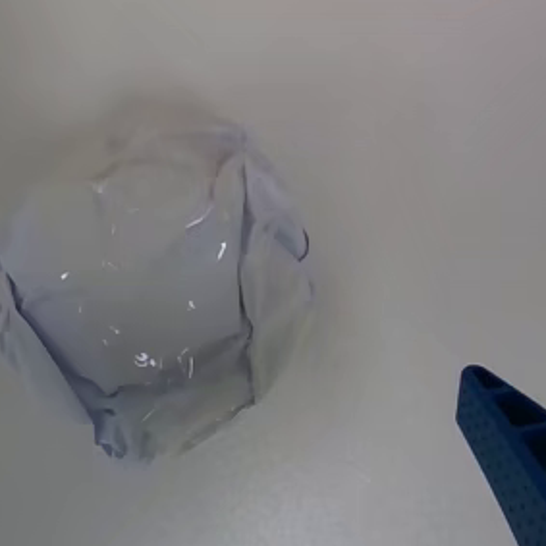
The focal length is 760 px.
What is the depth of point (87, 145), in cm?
22.3
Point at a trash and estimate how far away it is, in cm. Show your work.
Location: (153, 303)
Edge pixels: (45, 399), (269, 164)
Size in pixels = √((269 − 45)² + (399 − 164)²) = 325 px
Real size ≈ 6.7 cm
Depth = focal length × real size ÷ size in pixels = 760 × 6.7 ÷ 325 = 15.7 cm
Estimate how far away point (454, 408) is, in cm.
21.0
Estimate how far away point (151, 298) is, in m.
0.15
